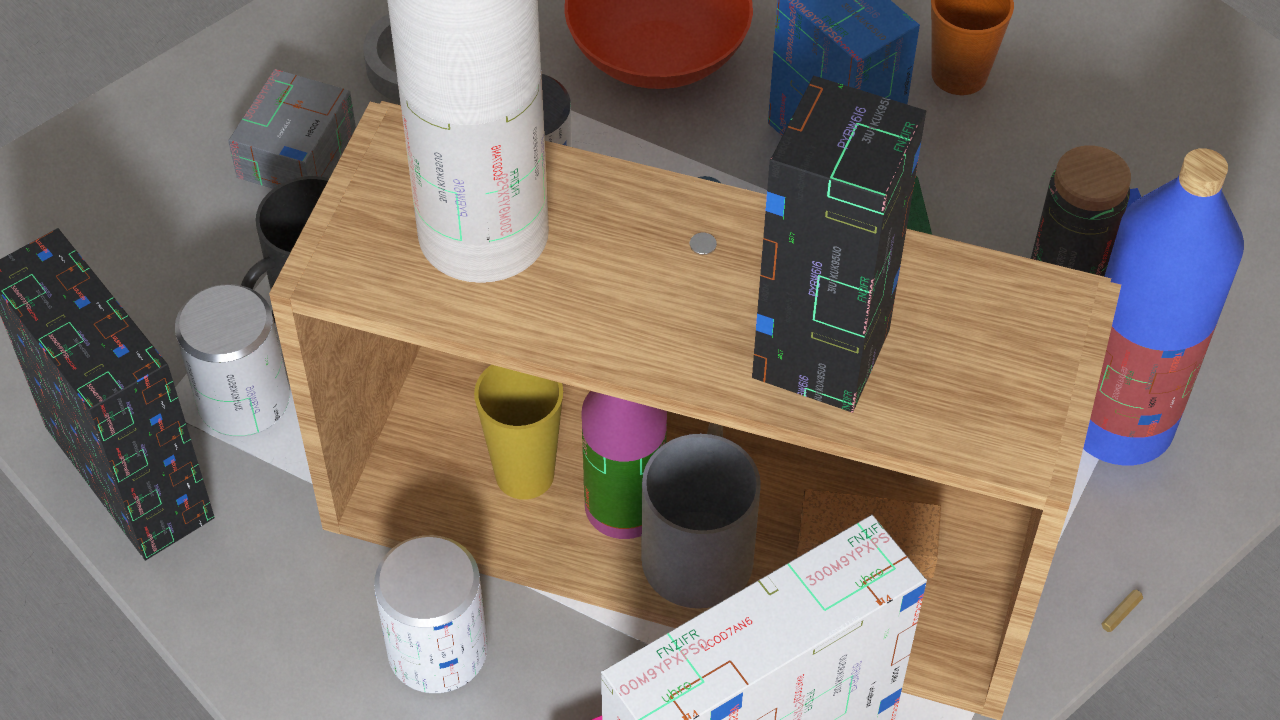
Which of the two, the bottle near (1163, 309) or point (787, 22), is further from the camera?
Point (787, 22).

What's the camera depth reading for point (439, 545)?
Around 5.0 feet.

Compute the depth of the cup near (520, 446) in camera coordinates.
Around 5.1 feet.

